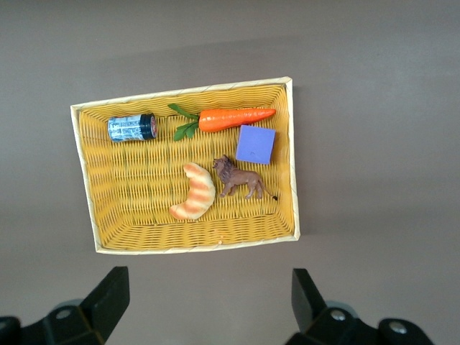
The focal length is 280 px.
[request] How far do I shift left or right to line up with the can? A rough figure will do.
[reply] Left: 16 centimetres.
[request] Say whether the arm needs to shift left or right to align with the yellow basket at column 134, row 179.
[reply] Left.
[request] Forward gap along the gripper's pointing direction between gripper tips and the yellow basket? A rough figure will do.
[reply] About 40 centimetres.
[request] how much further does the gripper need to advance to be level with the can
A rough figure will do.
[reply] About 35 centimetres.
